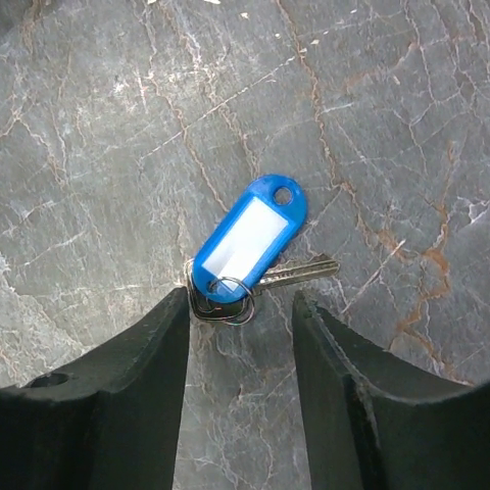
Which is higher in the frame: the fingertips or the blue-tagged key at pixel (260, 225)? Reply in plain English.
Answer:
In the frame, the blue-tagged key at pixel (260, 225) appears higher than the fingertips.
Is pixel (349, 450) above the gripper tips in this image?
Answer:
No.
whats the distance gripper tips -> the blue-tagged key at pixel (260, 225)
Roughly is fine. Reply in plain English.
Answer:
Straight-line range from the fingertips to the blue-tagged key at pixel (260, 225): 25 millimeters.
